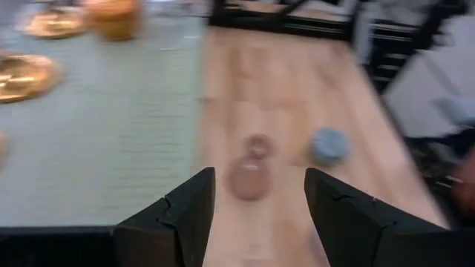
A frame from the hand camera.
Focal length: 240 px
how wide would u say the blue tin is
Roughly is fine. 6 cm
Find the true width of the pink holder. Roughly is fine. 6 cm
Find the distance between the blue tin at (328, 144) and the pink holder at (251, 173). Roughly is fine. 13 cm
